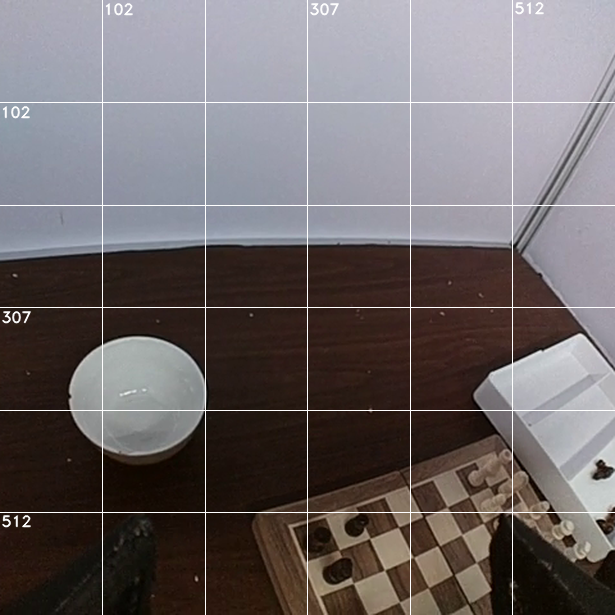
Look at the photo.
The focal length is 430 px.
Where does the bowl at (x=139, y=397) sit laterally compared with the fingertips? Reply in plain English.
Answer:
Seen from the wrist camera, the bowl at (x=139, y=397) is offset from the fingertips by 17.0 centimetres to the left.
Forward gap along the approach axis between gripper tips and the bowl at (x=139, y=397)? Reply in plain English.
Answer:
Along the tool axis, the bowl at (x=139, y=397) sits beyond the tool tip by 24.3 centimetres.
